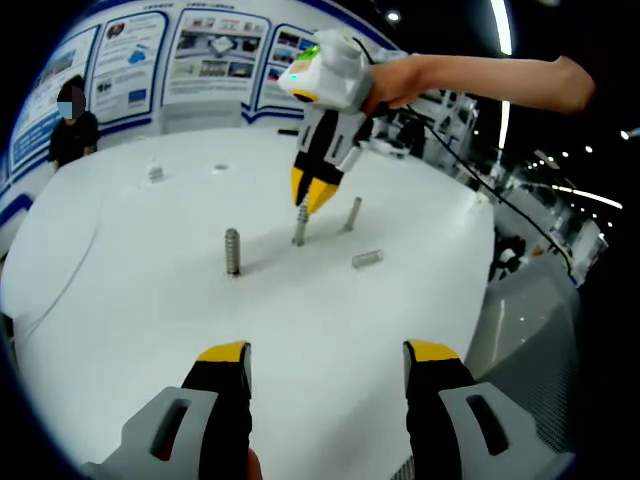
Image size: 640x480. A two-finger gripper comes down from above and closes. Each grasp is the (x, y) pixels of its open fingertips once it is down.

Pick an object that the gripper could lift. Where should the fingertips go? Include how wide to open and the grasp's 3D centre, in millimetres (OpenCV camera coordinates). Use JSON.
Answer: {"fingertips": [[221, 274], [242, 239]], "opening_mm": 58, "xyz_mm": [-96, 11, 210]}

